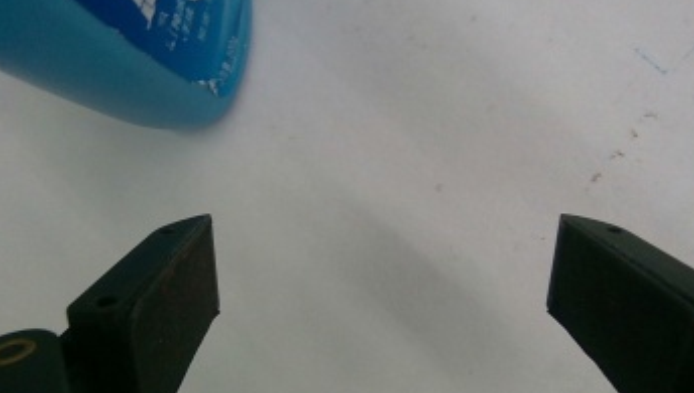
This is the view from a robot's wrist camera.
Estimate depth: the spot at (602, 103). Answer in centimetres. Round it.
~16 cm.

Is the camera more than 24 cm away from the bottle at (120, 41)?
No.

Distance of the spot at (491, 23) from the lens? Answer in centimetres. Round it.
~17 cm.

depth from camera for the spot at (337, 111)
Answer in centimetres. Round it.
~17 cm.

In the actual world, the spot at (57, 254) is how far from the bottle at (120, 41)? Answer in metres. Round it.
~0.12 m.

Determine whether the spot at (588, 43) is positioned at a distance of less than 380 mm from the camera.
Yes.

